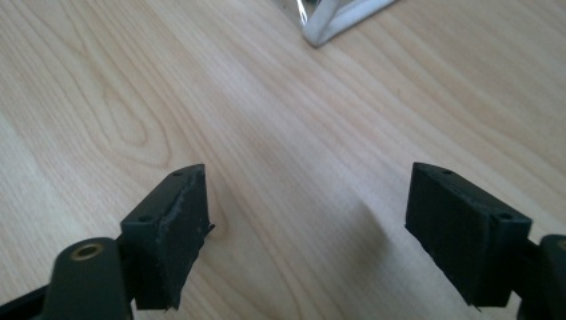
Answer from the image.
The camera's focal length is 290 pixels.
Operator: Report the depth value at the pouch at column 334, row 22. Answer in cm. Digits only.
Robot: 15.0
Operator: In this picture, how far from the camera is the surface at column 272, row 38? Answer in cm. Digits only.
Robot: 14.6
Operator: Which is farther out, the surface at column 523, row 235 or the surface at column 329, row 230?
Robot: surface at column 329, row 230
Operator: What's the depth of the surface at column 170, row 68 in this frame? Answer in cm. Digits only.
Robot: 13.3
